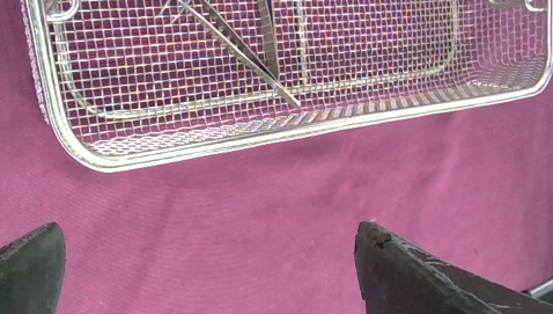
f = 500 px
Operator: What is the depth value of pixel (162, 75), in inches? Number only.
Robot: 11.1
Operator: So how far away from us is pixel (325, 159) in this picture, in inches? Number only.
Robot: 14.1
Operator: Compared with pixel (532, 151), is pixel (85, 138) closer to the camera?
Robot: yes
Operator: How far apart are pixel (61, 247) and pixel (85, 138) in real space, point to point, in inches? Number only.
Robot: 5.3
Operator: Estimate depth: pixel (61, 247). [inches] Number only.
Robot: 5.5
